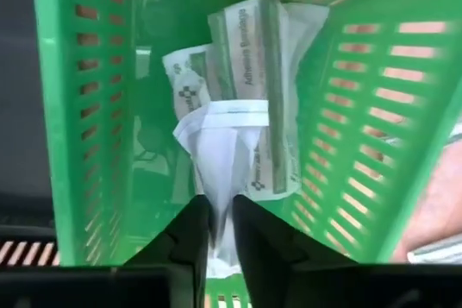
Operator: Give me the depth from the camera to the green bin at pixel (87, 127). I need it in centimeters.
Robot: 8.6 centimetres.
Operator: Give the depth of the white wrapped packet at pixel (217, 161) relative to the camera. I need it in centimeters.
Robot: 9.6 centimetres.
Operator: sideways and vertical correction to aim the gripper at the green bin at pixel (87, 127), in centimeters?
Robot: 4.2 centimetres to the left, then 3.4 centimetres up.
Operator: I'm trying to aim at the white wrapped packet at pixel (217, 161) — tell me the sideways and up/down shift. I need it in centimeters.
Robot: 0.1 centimetres to the left, then 2.1 centimetres up.
